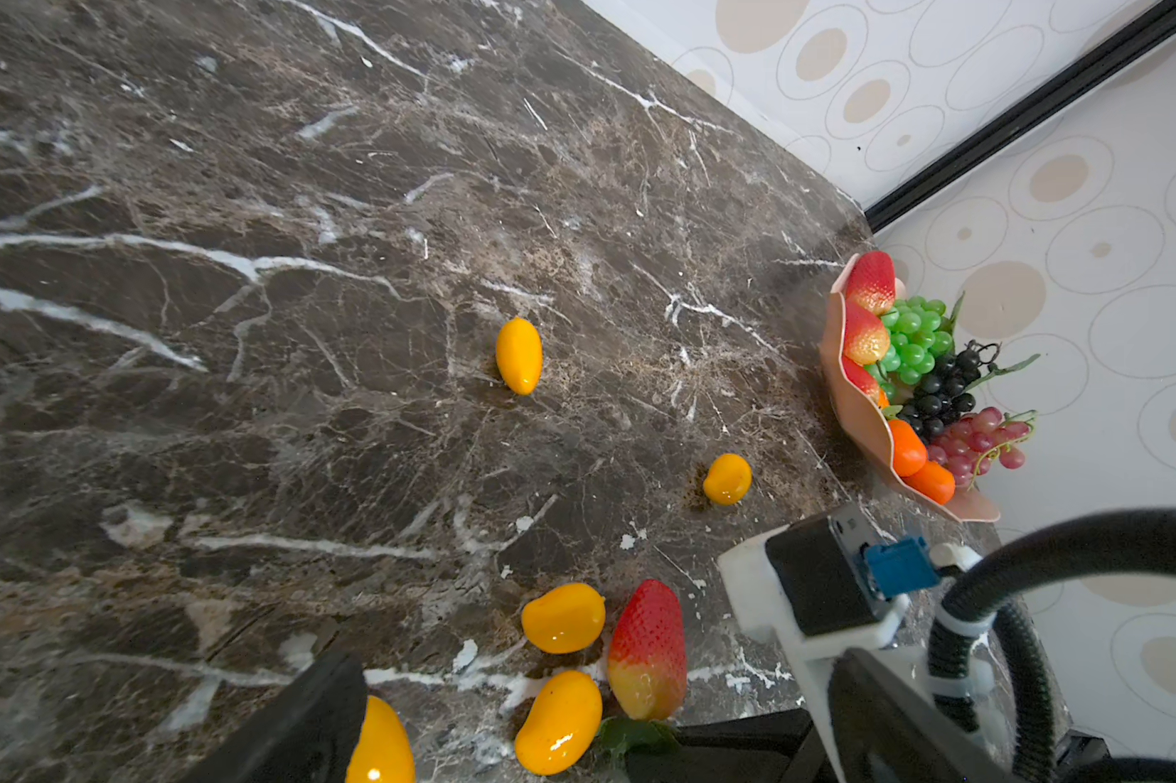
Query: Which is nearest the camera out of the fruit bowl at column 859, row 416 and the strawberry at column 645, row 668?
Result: the strawberry
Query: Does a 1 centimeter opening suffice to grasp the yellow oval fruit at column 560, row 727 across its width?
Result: no
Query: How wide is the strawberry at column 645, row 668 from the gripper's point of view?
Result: ~3.6 centimeters
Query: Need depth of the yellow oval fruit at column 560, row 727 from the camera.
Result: ~18.8 centimeters
